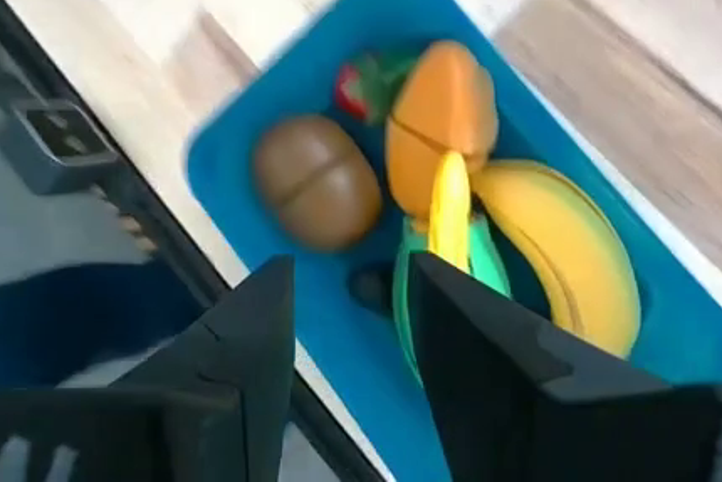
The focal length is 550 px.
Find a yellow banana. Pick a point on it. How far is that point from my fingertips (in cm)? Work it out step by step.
Where the fingertips would meet: at (357, 273), depth ≈ 10.9 cm
Yellow banana: at (573, 256), depth ≈ 21.1 cm
Forward = object depth − fingertip depth = 21.1 − 10.9 = 10.2 cm
Right of the fingertips ≈ 9.4 cm
Down from the fingertips ≈ 1.1 cm
Straight-line distance = √(forward² + right² + down²) = √(10.2² + 9.4² + 1.1²) = 13.9 cm
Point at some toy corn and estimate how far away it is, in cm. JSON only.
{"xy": [447, 205], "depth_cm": 20.6}
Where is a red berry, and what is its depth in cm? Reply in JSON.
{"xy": [350, 88], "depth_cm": 23.0}
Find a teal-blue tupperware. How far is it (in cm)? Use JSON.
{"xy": [262, 130], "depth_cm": 23.8}
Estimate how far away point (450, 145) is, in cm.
20.6
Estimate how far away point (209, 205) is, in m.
0.230
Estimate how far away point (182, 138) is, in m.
0.310
